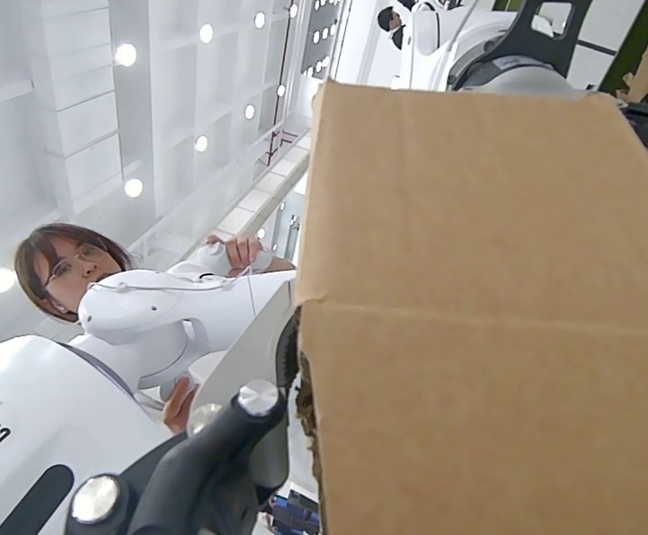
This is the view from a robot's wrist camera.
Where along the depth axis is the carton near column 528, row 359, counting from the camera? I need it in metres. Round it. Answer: 0.06 metres
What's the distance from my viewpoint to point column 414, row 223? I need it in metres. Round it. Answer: 0.08 metres
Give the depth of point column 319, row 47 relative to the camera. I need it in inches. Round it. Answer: 280 inches
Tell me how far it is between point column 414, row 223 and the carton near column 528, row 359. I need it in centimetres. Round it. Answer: 3 centimetres
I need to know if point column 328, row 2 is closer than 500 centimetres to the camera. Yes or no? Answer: No
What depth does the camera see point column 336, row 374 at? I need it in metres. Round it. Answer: 0.06 metres
